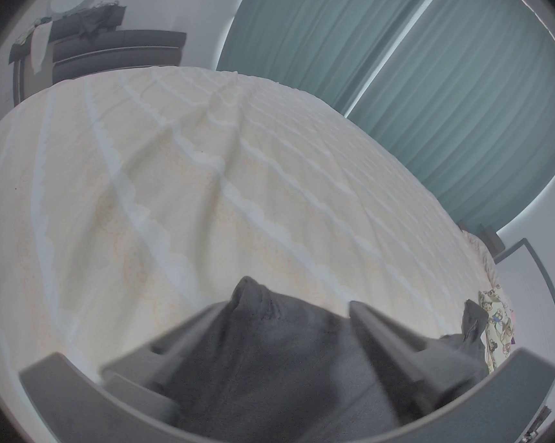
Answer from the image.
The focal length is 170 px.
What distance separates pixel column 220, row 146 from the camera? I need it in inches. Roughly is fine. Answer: 7
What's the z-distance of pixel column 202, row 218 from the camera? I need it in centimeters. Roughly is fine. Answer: 11
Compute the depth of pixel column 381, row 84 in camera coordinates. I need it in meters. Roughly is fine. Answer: 0.88
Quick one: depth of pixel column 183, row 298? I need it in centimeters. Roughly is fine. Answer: 8
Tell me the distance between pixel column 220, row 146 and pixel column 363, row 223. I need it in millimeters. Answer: 197
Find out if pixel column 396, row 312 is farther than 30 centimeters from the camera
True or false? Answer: False
